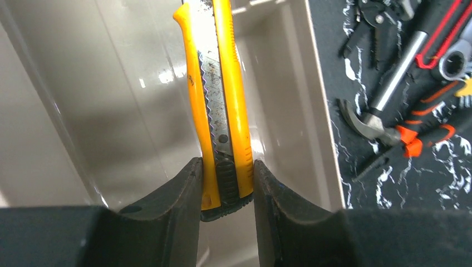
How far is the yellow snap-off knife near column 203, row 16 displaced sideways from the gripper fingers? left by 1.2 centimeters
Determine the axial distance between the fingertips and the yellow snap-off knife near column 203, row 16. about 4.2 centimeters
